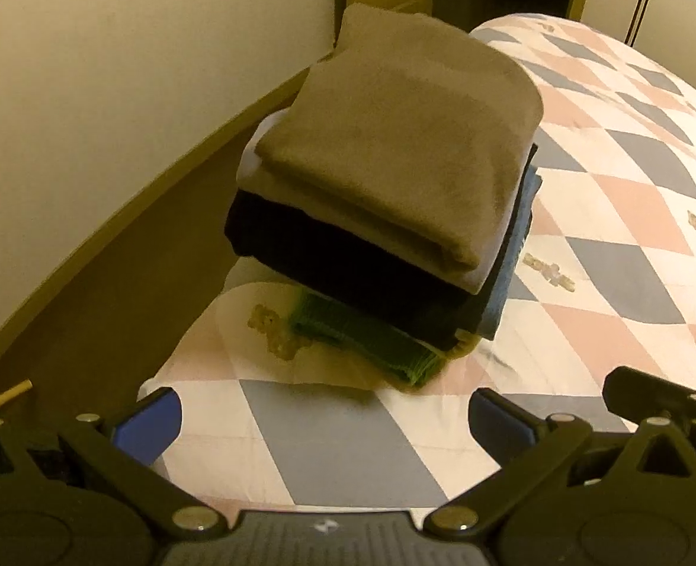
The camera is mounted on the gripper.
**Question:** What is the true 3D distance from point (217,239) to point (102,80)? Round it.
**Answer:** Straight line: 59cm.

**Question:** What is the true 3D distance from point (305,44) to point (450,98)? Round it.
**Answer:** Straight line: 157cm.

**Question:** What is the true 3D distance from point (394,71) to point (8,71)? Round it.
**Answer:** Straight line: 94cm.

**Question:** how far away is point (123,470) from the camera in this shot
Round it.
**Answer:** Looks like 7cm.

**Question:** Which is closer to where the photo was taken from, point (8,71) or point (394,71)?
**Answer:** Going with point (394,71).

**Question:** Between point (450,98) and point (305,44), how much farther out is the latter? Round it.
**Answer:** Roughly 131cm.

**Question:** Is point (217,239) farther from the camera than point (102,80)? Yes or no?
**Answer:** yes

